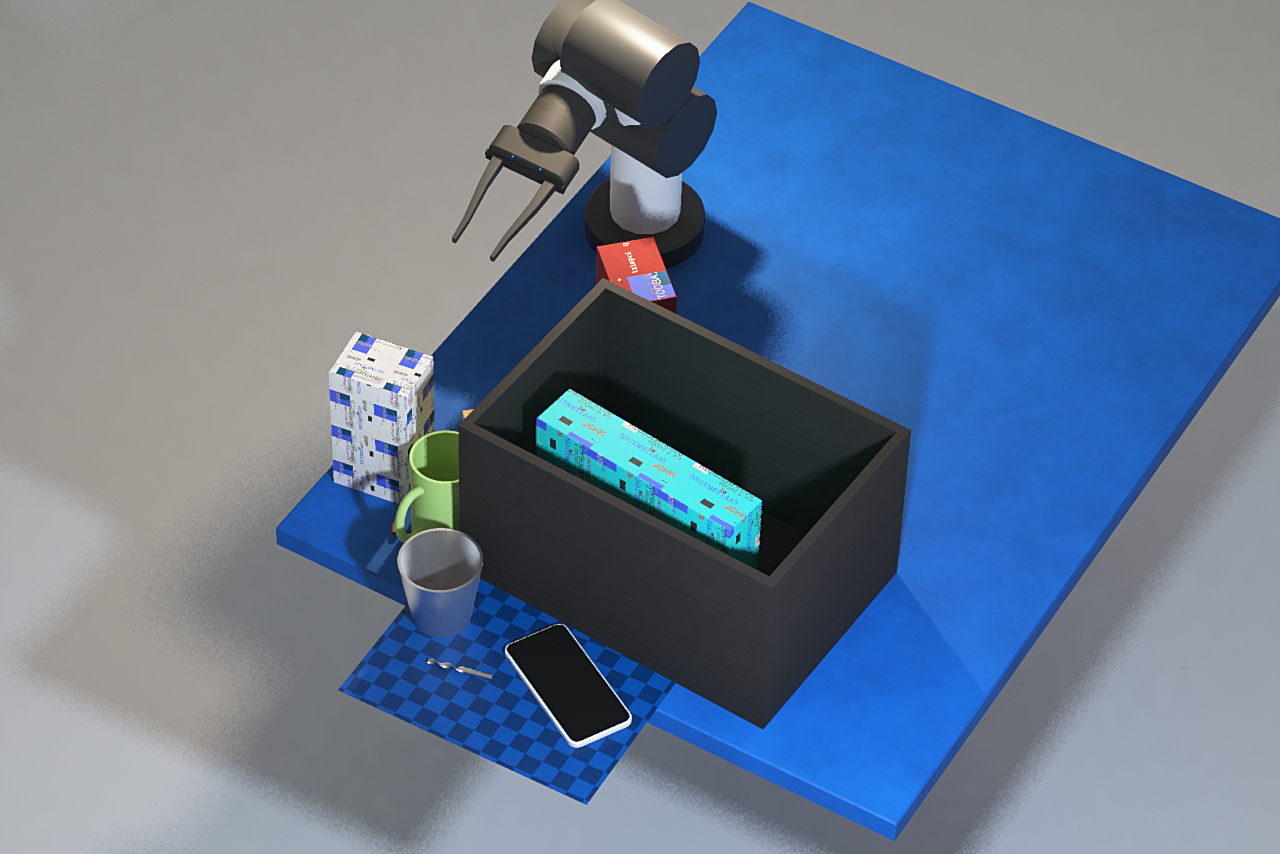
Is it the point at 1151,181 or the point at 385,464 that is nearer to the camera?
the point at 385,464

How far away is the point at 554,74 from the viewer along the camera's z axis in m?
4.490

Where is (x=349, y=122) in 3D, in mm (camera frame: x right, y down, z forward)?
(-405, -425, 5755)

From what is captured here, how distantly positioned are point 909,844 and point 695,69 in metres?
1.019

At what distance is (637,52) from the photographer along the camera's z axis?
4418 millimetres

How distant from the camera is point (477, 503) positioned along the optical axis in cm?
425.2

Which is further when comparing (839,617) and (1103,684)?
(1103,684)

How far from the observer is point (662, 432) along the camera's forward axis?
14.510 ft

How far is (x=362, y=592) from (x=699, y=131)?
2.975 ft

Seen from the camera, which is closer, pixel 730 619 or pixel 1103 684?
pixel 730 619

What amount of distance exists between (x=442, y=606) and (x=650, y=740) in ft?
2.736

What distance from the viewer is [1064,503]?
174.29 inches

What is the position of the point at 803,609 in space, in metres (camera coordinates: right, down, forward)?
(0.164, 0.184, 4.150)

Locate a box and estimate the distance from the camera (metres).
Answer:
(379, 414), 4.314 metres

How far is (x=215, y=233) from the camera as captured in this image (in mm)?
5598

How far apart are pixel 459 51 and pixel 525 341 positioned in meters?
1.364

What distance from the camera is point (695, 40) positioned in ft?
19.318

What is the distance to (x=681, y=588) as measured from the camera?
13.564 feet
